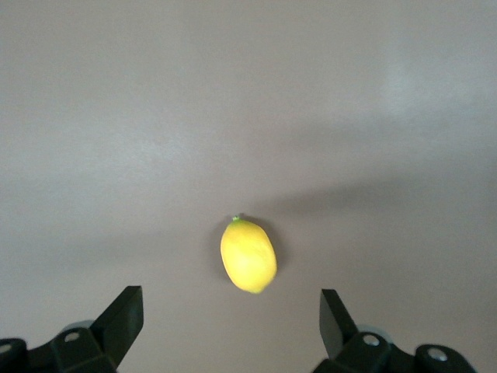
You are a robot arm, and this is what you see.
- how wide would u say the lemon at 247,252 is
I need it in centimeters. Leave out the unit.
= 6.1
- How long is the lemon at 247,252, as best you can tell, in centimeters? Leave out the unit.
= 8.7
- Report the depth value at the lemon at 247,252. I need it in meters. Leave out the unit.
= 0.344
